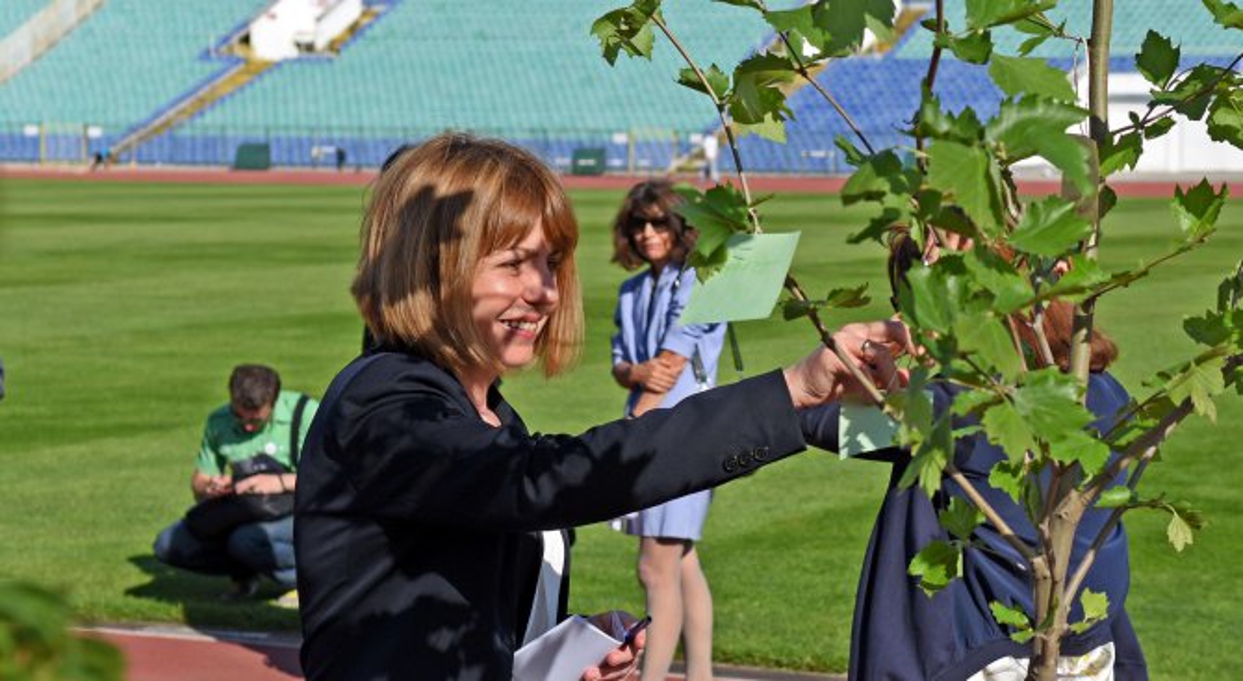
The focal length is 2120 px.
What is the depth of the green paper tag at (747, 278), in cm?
203.7
